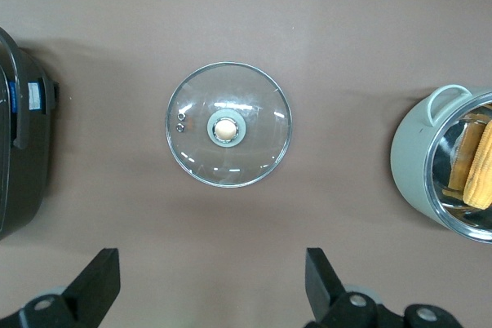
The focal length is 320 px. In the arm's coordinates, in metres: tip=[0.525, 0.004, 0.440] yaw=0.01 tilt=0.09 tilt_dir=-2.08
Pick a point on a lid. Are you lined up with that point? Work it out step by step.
Lid: at (228, 134)
Where the gripper would land: (238, 132)
Gap right in the image ≈ -0.015 m
Gap up in the image ≈ 0.000 m
Image right, in the arm's axes = (cos(yaw), sin(yaw)) = (cos(0.01), sin(0.01)) = (1.000, 0.010)
Image up, in the arm's axes = (-sin(yaw), cos(yaw)) = (-0.010, 1.000)
Move = gap right × image right + gap up × image up = -0.015 × (1.000, 0.010) + 0.000 × (-0.010, 1.000) = (-0.015, 0.000) m
Goal = tip + move = (0.525, 0.004) + (-0.015, 0.000) = (0.510, 0.004) m
Distance to move = √((-0.015)² + 0.000²) = 0.015 m
Lined up (within 0.02 m)? 0.015 < 0.02, so yes
